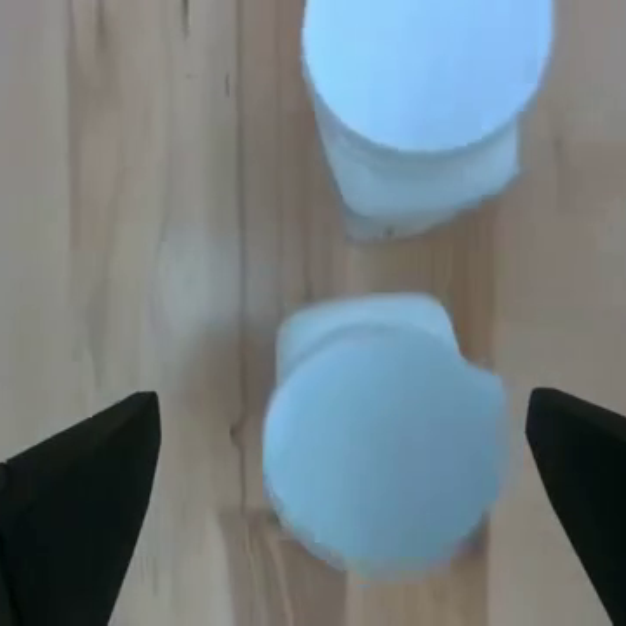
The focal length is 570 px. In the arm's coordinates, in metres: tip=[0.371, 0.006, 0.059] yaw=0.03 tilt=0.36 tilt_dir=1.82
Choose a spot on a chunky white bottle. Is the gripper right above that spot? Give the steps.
Chunky white bottle: at (385, 435)
Spot straight below the gripper: (344, 417)
Gap right in the image ≈ 0.006 m
Gap up in the image ≈ 0.002 m
Image right, in the arm's axes = (cos(yaw), sin(yaw)) = (cos(0.03), sin(0.03)) = (1.000, 0.030)
Image up, in the arm's axes = (-sin(yaw), cos(yaw)) = (-0.030, 1.000)
Move = gap right × image right + gap up × image up = 0.006 × (1.000, 0.030) + 0.002 × (-0.030, 1.000) = (0.006, 0.002) m
Goal = tip + move = (0.371, 0.006) + (0.006, 0.002) = (0.377, 0.008) m
Length of the move = √(0.006² + 0.002²) = 0.006 m
Lined up (within 0.02 m)? 0.006 < 0.02, so yes
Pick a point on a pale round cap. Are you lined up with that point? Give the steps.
Pale round cap: at (423, 66)
Spot straight below the gripper: (344, 417)
Gap right in the image ≈ 0.012 m
Gap up in the image ≈ 0.057 m
Image right, in the arm's axes = (cos(yaw), sin(yaw)) = (cos(0.03), sin(0.03)) = (1.000, 0.030)
Image up, in the arm's axes = (-sin(yaw), cos(yaw)) = (-0.030, 1.000)
Move = gap right × image right + gap up × image up = 0.012 × (1.000, 0.030) + 0.057 × (-0.030, 1.000) = (0.010, 0.057) m
Goal = tip + move = (0.371, 0.006) + (0.010, 0.057) = (0.381, 0.063) m
Length of the move = √(0.010² + 0.057²) = 0.058 m
Lined up (within 0.02 m)? 0.058 ≥ 0.02, so no
